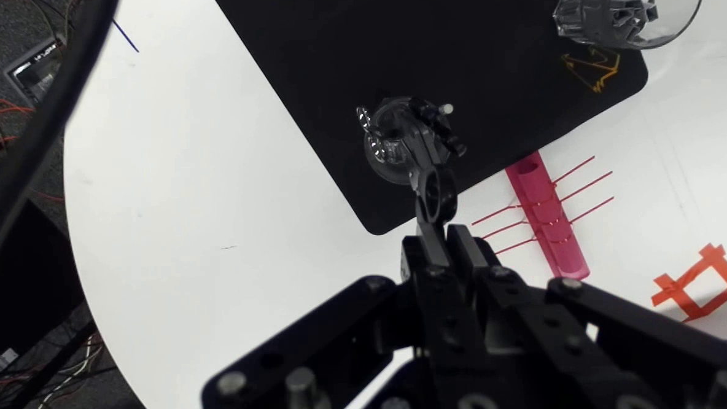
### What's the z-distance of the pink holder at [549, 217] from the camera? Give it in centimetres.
Estimated at 53.9 centimetres.

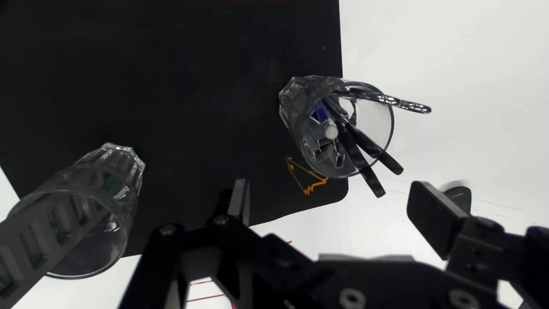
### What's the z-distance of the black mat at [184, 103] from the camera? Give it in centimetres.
Estimated at 33.7 centimetres.

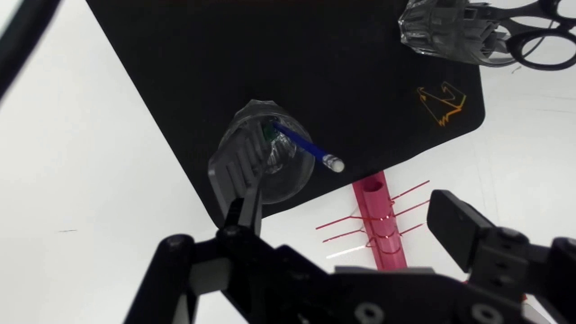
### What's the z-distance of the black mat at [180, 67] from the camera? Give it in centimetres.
Estimated at 35.3 centimetres.

